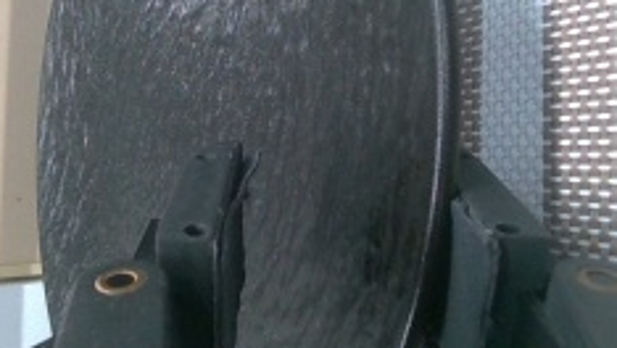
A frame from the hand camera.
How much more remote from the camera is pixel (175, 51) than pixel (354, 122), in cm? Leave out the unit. 7.8
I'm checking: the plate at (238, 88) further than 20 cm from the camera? no
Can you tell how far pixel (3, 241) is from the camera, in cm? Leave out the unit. 112.2
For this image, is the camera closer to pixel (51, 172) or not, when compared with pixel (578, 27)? no
